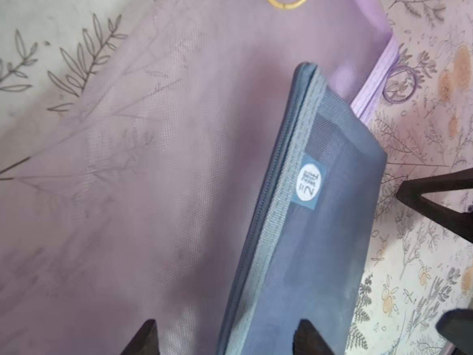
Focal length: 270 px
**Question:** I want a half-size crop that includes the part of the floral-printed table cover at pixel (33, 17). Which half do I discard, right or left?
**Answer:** right

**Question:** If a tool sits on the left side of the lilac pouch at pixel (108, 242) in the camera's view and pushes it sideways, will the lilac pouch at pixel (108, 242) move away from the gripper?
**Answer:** no

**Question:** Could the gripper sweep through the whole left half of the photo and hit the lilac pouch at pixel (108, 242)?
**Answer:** yes

